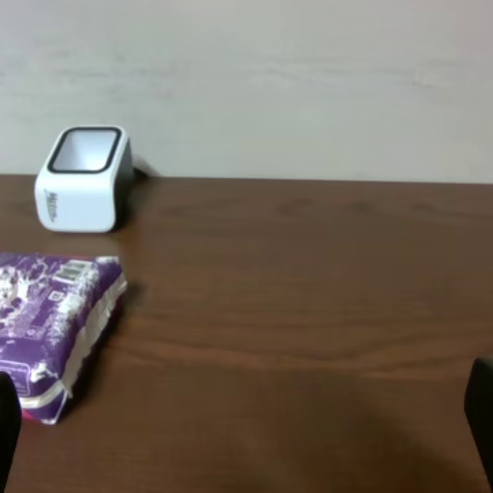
If you cut the picture in two and binned the half without the purple packet @ (x=13, y=315), which half, left or right, did you bin?
right
Suppose the purple packet @ (x=13, y=315) gets nudged to the right in the picture; would it end up more centred?
yes
